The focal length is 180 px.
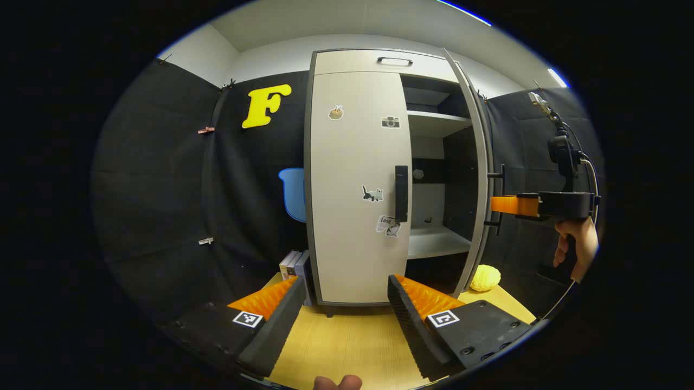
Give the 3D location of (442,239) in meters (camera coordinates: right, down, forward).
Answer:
(0.341, 0.172, 0.574)

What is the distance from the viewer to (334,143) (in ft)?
1.356

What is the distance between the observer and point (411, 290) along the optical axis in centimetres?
11.1

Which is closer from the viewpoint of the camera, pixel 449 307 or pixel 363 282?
pixel 449 307

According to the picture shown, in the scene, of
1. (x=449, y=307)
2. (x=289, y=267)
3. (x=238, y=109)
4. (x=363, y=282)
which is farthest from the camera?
(x=238, y=109)

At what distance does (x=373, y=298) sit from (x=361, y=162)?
479 mm

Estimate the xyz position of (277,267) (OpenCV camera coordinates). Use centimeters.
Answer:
(-43.5, 46.7, 90.2)

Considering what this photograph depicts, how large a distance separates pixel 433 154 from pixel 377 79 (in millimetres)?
450

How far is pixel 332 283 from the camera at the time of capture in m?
0.480

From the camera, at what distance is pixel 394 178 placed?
1.382 ft

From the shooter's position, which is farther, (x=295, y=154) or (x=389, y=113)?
(x=295, y=154)

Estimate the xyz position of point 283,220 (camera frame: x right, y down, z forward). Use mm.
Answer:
(-349, 127, 856)

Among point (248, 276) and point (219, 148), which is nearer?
point (219, 148)

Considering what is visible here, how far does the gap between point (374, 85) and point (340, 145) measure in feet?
0.743

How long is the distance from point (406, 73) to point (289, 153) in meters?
0.654

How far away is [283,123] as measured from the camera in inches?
30.27

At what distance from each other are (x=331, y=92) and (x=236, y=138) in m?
0.675

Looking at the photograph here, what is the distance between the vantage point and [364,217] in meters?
0.439

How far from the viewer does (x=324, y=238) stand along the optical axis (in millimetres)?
451

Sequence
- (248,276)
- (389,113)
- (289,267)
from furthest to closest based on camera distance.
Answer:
(248,276), (289,267), (389,113)

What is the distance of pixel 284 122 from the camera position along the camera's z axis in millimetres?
768

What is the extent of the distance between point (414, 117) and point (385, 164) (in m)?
0.212

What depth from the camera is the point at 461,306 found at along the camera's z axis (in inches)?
2.54
